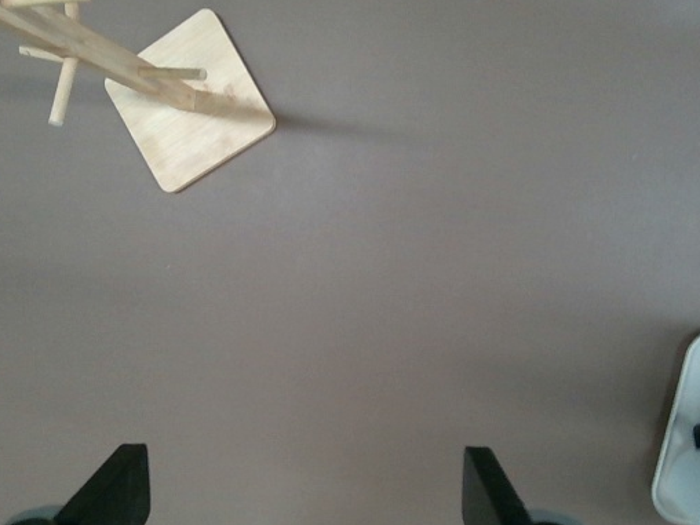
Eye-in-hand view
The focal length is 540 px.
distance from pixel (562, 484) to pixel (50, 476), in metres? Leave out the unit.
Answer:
0.653
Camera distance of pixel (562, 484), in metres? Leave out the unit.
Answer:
0.610
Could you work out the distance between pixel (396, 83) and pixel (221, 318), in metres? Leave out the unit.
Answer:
0.345
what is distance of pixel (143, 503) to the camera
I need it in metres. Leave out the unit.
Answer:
0.146
